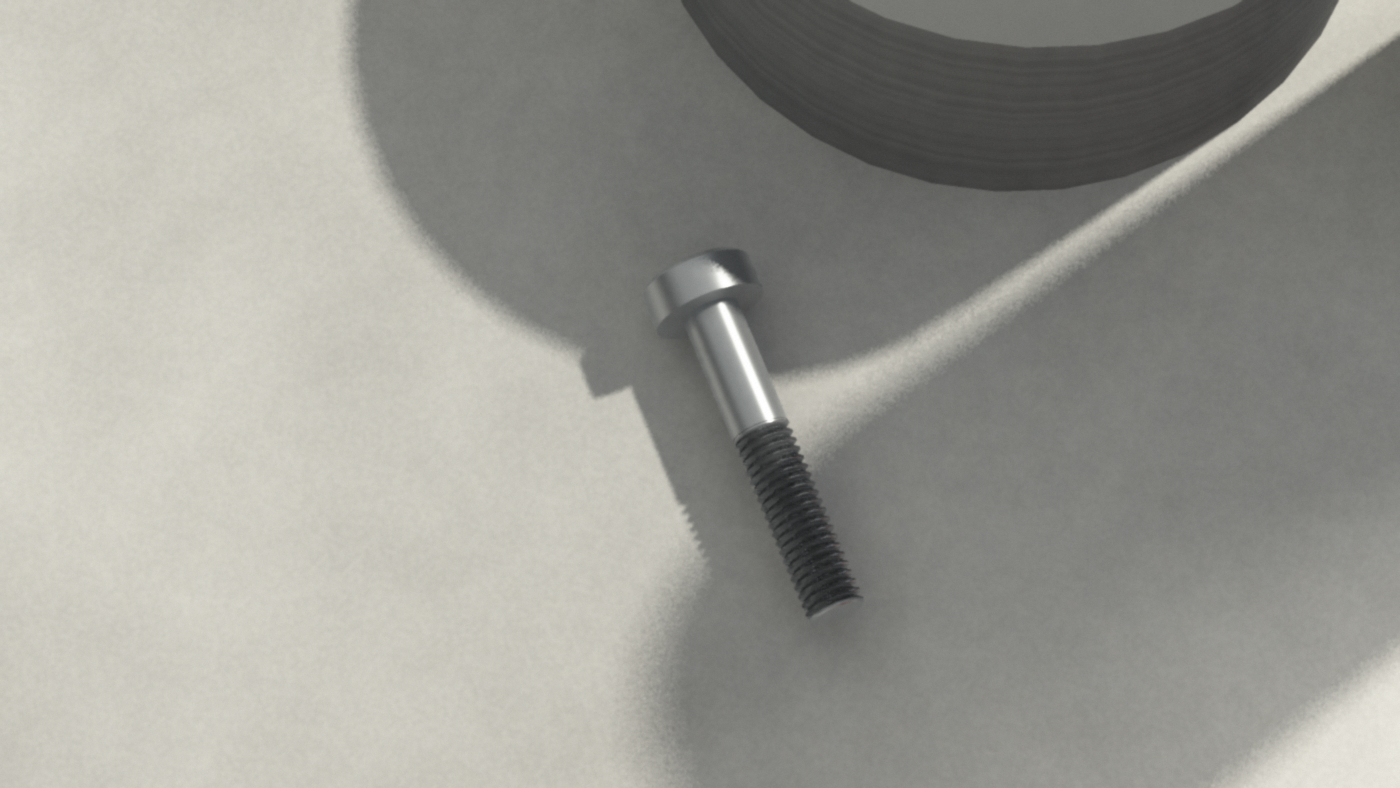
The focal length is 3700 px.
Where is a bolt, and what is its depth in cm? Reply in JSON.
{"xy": [755, 418], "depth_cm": 47.9}
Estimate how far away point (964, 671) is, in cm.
48.0
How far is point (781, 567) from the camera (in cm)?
48.5
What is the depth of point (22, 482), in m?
0.488
